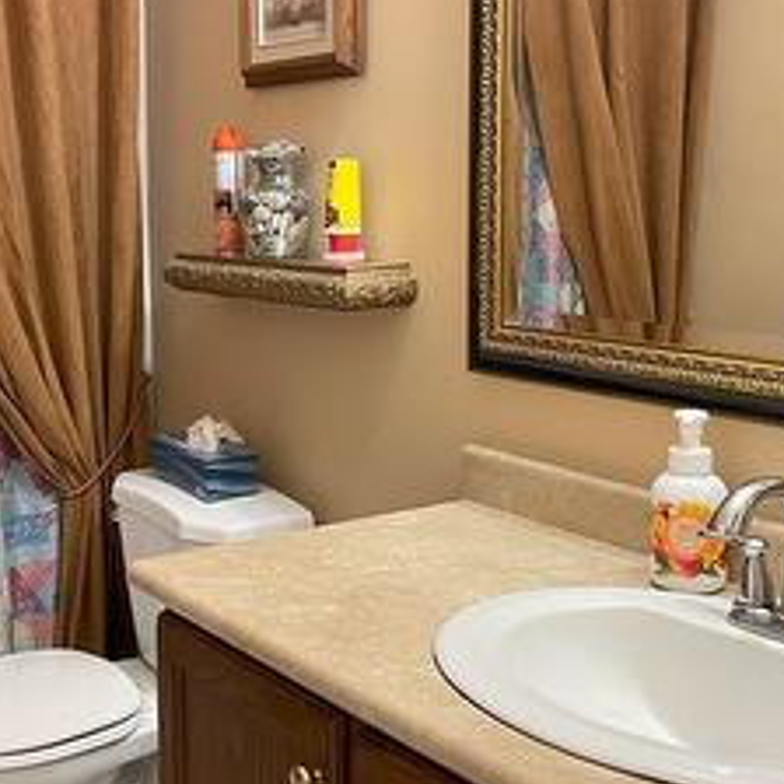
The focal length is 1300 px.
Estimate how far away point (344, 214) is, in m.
2.12
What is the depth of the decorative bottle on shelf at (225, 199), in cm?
235.9
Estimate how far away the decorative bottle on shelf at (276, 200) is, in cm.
226.4
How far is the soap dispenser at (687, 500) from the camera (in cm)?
150.1
